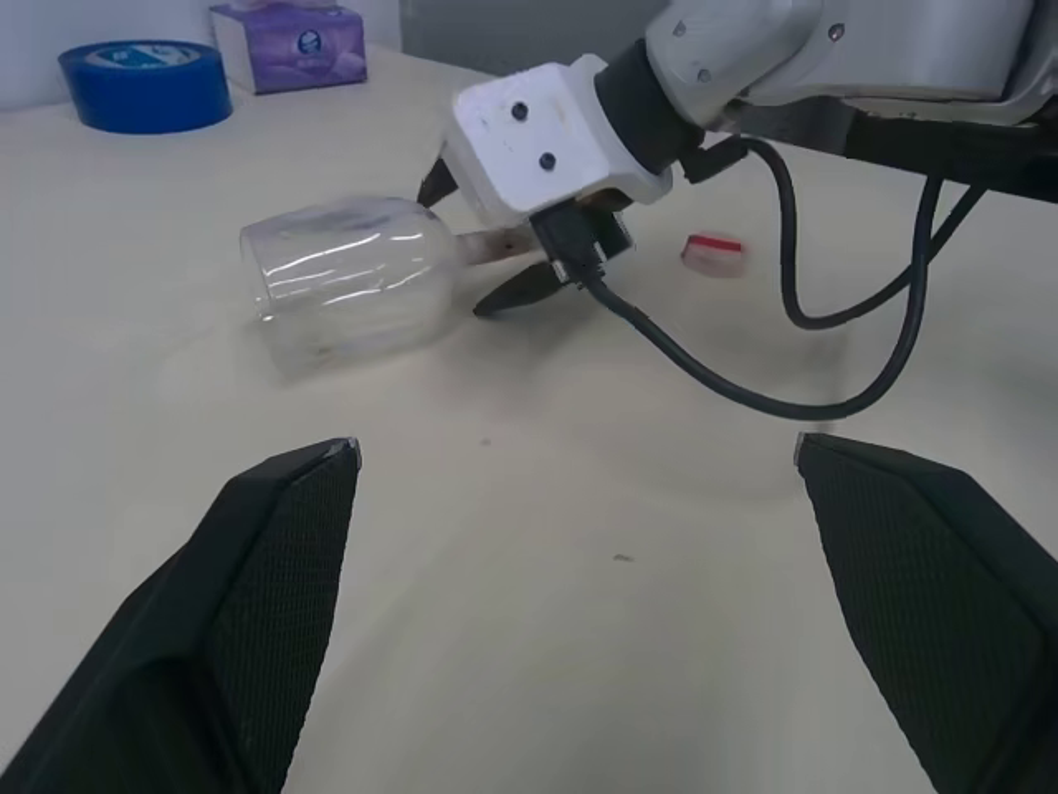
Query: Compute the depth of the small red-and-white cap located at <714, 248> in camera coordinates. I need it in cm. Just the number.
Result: 40.0
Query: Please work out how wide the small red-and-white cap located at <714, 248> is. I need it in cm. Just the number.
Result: 4.0
